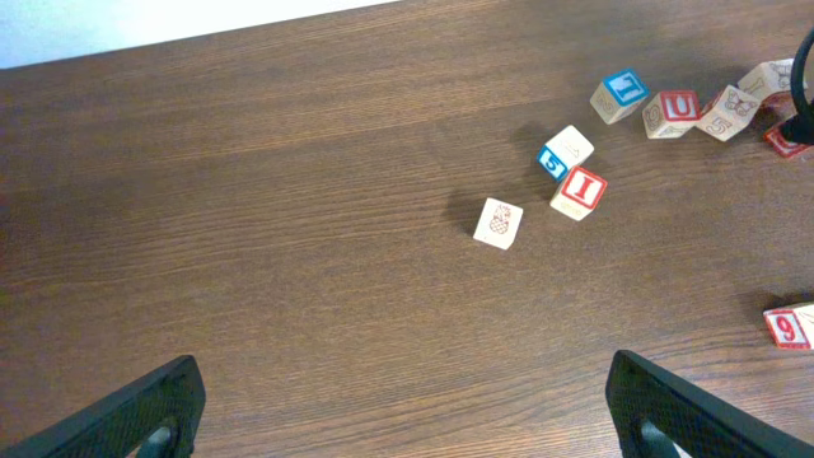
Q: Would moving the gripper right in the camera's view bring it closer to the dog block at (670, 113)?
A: yes
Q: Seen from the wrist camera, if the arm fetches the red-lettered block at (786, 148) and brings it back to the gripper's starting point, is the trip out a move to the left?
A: no
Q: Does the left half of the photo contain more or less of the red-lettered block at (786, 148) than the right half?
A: less
